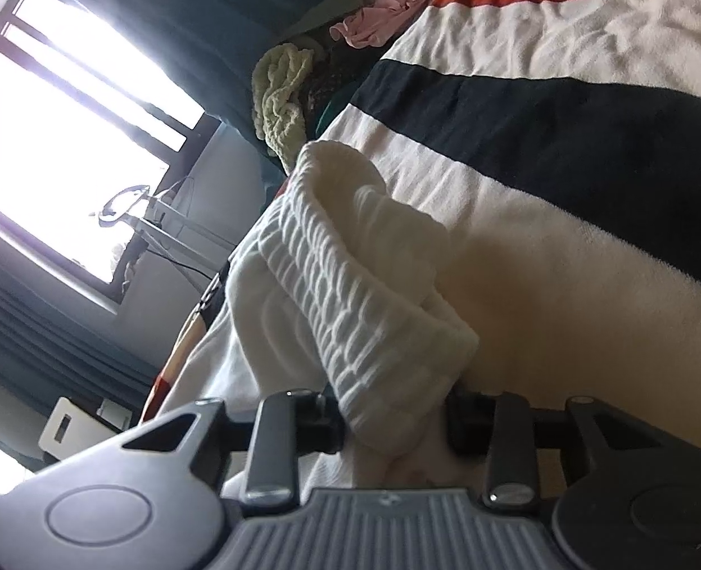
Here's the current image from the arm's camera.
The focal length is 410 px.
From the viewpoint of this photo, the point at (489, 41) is 36 cm away.
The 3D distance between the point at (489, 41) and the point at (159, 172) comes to 178 cm.
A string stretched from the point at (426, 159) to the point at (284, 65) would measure 120 cm.
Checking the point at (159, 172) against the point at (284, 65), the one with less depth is the point at (284, 65).
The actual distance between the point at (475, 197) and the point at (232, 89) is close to 151 cm.
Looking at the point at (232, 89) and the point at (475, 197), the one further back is the point at (232, 89).
